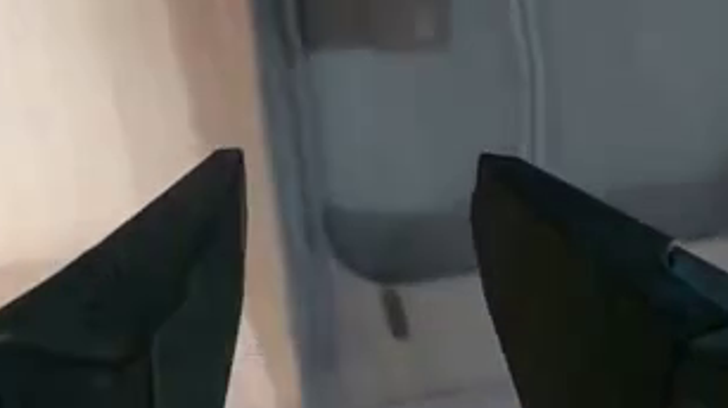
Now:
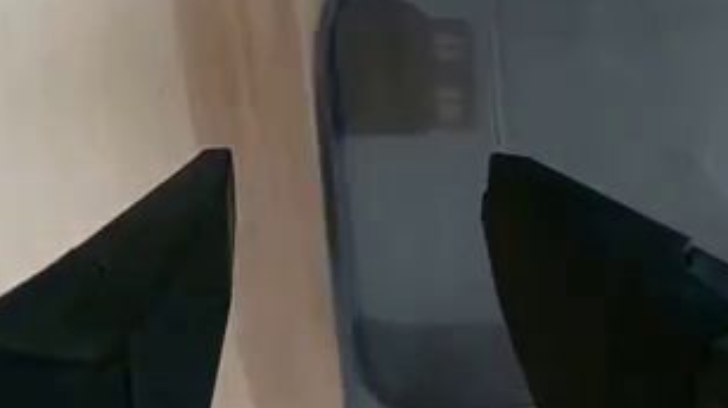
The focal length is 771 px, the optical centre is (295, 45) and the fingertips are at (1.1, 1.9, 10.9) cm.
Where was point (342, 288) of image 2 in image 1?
[313, 179]
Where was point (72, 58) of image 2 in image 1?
out of view
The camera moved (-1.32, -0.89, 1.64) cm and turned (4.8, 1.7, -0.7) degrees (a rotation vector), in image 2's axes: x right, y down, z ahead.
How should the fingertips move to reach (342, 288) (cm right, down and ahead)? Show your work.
In image 1: (313, 179)
Lens distortion: small
Without the rotation = (313, 179) rotated by (-4.8, -1.7, 0.7) degrees = (288, 247)
Disparity in x = 288 - 342 = -54 px
Pixels from centre = 288 - 295 = -7 px
Depth = (focal length * move right - pixels from centre * move ahead) / disparity = (771 * (-1.32) - (-7) * 1.64) / (-54) = (-1017.72 - (-11.48)) / (-54) = -1006.24 / (-54) = 18.6 cm
Right of the camera = (x - centre x) * depth / focal length = (342 - 295) * 18.6 / 771 = 1.1 cm
Down from the camera = (y - centre y) * depth / focal length = (288 - 45) * 18.6 / 771 = 5.9 cm
Offset = (right, down, depth) - fingertips = (1.1, 5.9, 18.6) - (1.1, 1.9, 10.9) = (0.0, 4.0, 7.7) cm
Between the fingers? no
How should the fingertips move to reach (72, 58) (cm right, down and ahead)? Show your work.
In image 1: out of view, so can't triangulate
Depth by eye ~ 17.7 cm
Right of the camera = (x - centre x) * depth / focal length = (72 - 295) * 17.7 / 771 = -5.1 cm
Down from the camera = (y - centre y) * depth / focal length = (58 - 45) * 17.7 / 771 = 0.3 cm
Offset = (right, down, depth) - fingertips = (-5.1, 0.3, 17.7) - (1.1, 1.9, 10.9) = (-6.2, -1.6, 6.8) cm
Between the fingers? no
